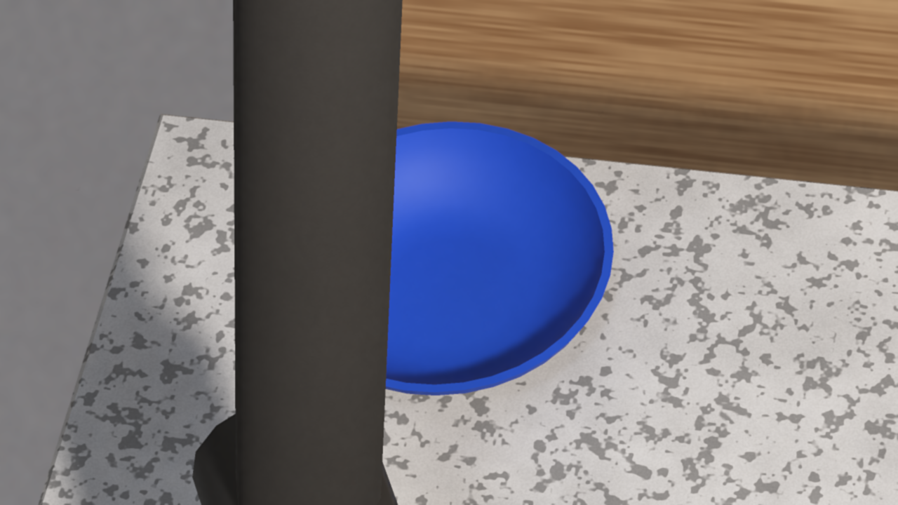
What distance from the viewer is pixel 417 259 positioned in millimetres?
1307

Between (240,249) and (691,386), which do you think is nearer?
(240,249)

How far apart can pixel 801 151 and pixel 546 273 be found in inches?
16.29

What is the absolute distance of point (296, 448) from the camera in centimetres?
101.9

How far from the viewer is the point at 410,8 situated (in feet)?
5.462

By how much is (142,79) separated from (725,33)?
0.779 meters

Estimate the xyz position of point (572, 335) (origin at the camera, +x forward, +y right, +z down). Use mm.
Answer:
(1255, 40, 27)

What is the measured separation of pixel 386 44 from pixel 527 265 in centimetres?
39.6

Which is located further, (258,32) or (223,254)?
(223,254)

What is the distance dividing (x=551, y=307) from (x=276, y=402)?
0.959 ft

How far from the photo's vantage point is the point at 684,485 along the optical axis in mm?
1247

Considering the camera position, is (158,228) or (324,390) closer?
(324,390)

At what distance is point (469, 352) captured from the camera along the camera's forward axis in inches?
50.45

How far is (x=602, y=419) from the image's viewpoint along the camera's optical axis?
1.266m

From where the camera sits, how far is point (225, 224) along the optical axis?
1328 mm

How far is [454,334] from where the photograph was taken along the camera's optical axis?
1287mm

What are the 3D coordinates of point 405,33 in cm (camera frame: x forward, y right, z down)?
(167.9, -1.9, -9.5)
